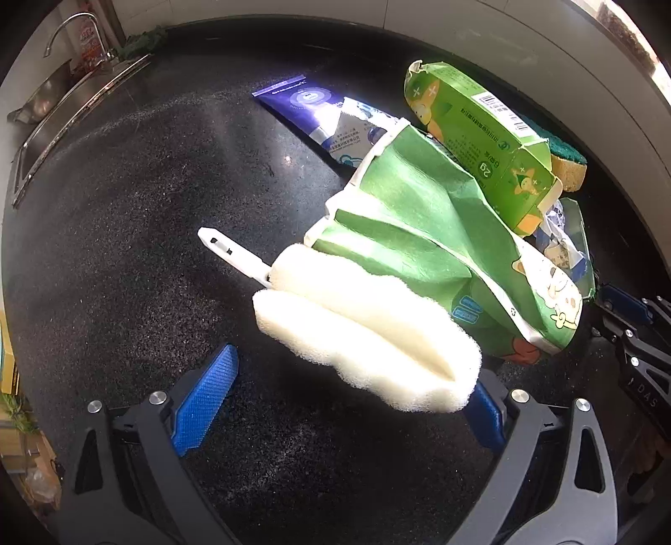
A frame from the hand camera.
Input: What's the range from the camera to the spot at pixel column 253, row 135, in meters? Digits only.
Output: 0.163
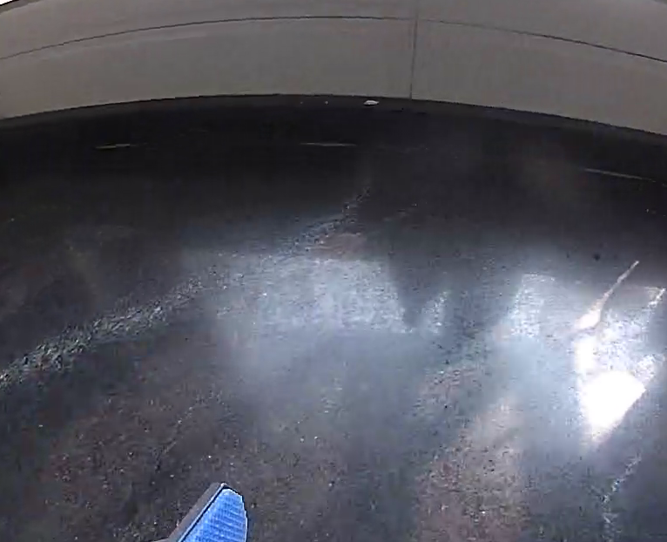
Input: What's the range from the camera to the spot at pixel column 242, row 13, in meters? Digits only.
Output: 0.397
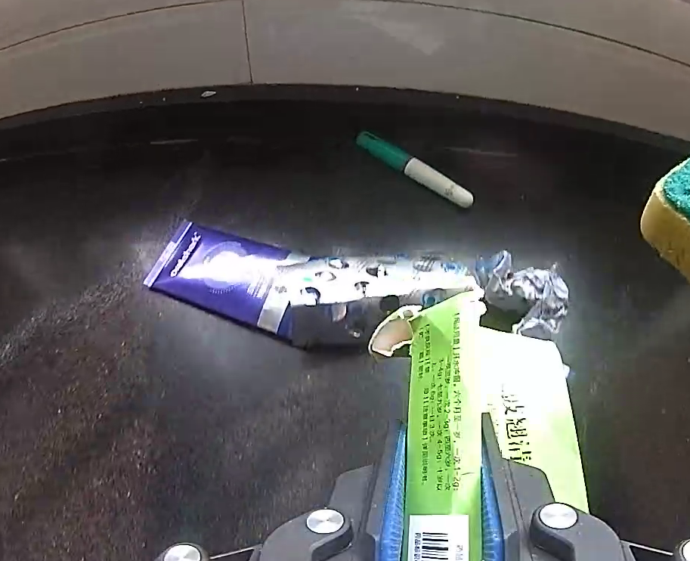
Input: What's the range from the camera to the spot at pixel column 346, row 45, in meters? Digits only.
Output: 0.295
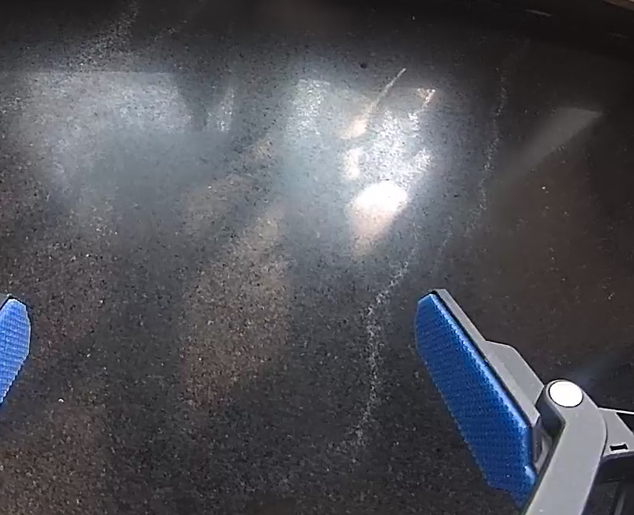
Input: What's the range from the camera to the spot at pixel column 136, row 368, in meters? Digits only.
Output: 0.242
